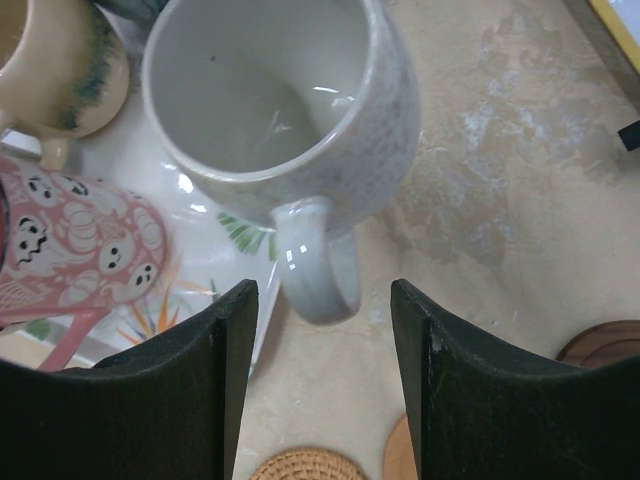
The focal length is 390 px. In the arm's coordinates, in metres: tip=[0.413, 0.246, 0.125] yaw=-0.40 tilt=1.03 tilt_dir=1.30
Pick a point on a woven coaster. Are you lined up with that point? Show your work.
Woven coaster: pixel (307, 462)
Where the gripper would land if it went straight down: (323, 286)
Error right in the image ≈ -0.034 m
Error up in the image ≈ -0.110 m
Image right, in the arm's axes = (cos(yaw), sin(yaw)) = (cos(-0.40), sin(-0.40)) = (0.921, -0.389)
Image up, in the arm's axes = (-sin(yaw), cos(yaw)) = (0.389, 0.921)
Move = error right × image right + error up × image up = -0.034 × (0.921, -0.389) + (-0.110) × (0.389, 0.921) = (-0.074, -0.088) m
New position = tip + move = (0.413, 0.246) + (-0.074, -0.088) = (0.339, 0.158) m
Length of the move = √((-0.074)² + (-0.088)²) = 0.115 m
Lined up (within 0.02 m)? 0.115 ≥ 0.02, so no
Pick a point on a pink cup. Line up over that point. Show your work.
Pink cup: pixel (83, 254)
Where the gripper would land if it went straight down: (323, 286)
Error right in the image ≈ -0.137 m
Error up in the image ≈ 0.018 m
Image right, in the arm's axes = (cos(yaw), sin(yaw)) = (cos(-0.40), sin(-0.40)) = (0.921, -0.389)
Image up, in the arm's axes = (-sin(yaw), cos(yaw)) = (0.389, 0.921)
Move = error right × image right + error up × image up = -0.137 × (0.921, -0.389) + 0.018 × (0.389, 0.921) = (-0.119, 0.070) m
New position = tip + move = (0.413, 0.246) + (-0.119, 0.070) = (0.294, 0.316) m
Length of the move = √((-0.119)² + 0.070²) = 0.138 m
Lined up to begin with (within 0.02 m)? 0.138 ≥ 0.02, so no
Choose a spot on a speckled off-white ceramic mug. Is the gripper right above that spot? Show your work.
Speckled off-white ceramic mug: pixel (283, 102)
Where the gripper would land if it went straight down: (323, 286)
Error right in the image ≈ -0.021 m
Error up in the image ≈ 0.082 m
Image right, in the arm's axes = (cos(yaw), sin(yaw)) = (cos(-0.40), sin(-0.40)) = (0.921, -0.389)
Image up, in the arm's axes = (-sin(yaw), cos(yaw)) = (0.389, 0.921)
Move = error right × image right + error up × image up = -0.021 × (0.921, -0.389) + 0.082 × (0.389, 0.921) = (0.013, 0.084) m
New position = tip + move = (0.413, 0.246) + (0.013, 0.084) = (0.426, 0.330) m
Length of the move = √(0.013² + 0.084²) = 0.085 m
Lined up (within 0.02 m)? 0.085 ≥ 0.02, so no
